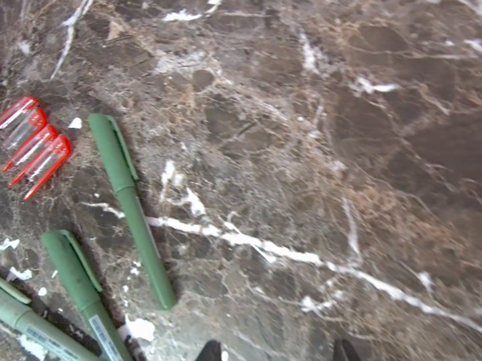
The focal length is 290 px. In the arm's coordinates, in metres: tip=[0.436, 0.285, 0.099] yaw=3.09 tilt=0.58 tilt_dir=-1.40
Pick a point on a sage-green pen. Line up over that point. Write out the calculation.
Sage-green pen: pixel (109, 140)
Spot straight below the gripper: (291, 268)
Gap right in the picture ≈ -0.127 m
Gap up in the picture ≈ 0.080 m
Picture right, in the arm's axes = (cos(yaw), sin(yaw)) = (cos(3.09), sin(3.09)) = (-0.999, 0.052)
Picture up, in the arm's axes = (-sin(yaw), cos(yaw)) = (-0.052, -0.999)
Move = gap right × picture right + gap up × picture up = -0.127 × (-0.999, 0.052) + 0.080 × (-0.052, -0.999) = (0.123, -0.087) m
Goal = tip + move = (0.436, 0.285) + (0.123, -0.087) = (0.559, 0.198) m
Distance to move = √(0.123² + (-0.087)²) = 0.151 m
Already lined up (within 0.02 m)? 0.151 ≥ 0.02, so no
